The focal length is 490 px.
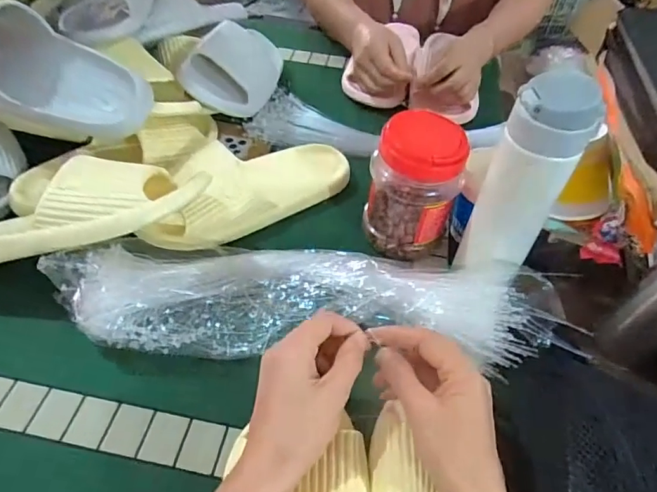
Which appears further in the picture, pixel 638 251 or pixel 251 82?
pixel 251 82

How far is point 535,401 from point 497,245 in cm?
13.6

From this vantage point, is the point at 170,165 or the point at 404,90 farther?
the point at 404,90

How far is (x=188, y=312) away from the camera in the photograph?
1.460 ft

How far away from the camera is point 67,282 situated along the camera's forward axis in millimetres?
417

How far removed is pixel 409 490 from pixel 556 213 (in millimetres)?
316

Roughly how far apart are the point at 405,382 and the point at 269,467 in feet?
0.35

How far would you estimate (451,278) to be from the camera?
1.496 ft

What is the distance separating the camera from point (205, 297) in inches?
18.04

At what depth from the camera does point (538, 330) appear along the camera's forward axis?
442 mm

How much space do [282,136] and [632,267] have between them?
0.45 metres

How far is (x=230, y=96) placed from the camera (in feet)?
2.06

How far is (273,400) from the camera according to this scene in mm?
321

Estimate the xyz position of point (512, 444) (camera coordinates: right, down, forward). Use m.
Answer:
(0.150, 0.162, 0.399)

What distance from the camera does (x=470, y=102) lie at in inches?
28.63

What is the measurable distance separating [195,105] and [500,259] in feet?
1.28

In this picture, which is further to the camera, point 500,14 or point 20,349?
point 500,14

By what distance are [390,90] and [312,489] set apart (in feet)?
1.84

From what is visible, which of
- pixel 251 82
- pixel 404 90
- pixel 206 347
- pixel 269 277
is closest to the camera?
pixel 206 347

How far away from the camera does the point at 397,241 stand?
1.711 ft

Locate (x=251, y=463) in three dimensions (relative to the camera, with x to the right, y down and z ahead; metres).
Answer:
(-0.048, 0.135, 0.304)

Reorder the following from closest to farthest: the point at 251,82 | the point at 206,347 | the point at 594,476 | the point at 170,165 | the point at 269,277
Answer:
the point at 594,476 → the point at 206,347 → the point at 269,277 → the point at 170,165 → the point at 251,82

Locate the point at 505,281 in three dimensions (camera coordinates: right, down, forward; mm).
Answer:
(164, 33, 453)
